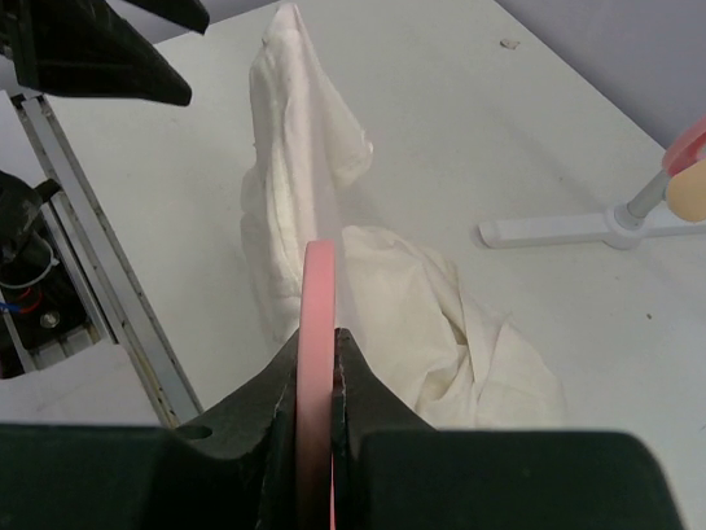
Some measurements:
Operator: How far back from the lens is pixel 198,254? No need to be exact.
Robot: around 59 cm
Operator: How far back from the lens is pixel 175,303? No need to be exact.
Robot: around 56 cm
Operator: How far back from the lens is pixel 95,44? No need to be exact.
Robot: around 25 cm
Operator: How far back from the lens is pixel 233,22? No need to be exact.
Robot: around 80 cm
Operator: How far back from the lens is pixel 582,40? No need to be exact.
Robot: around 77 cm
Operator: How far back from the lens is pixel 77,240? No need to be exact.
Robot: around 60 cm
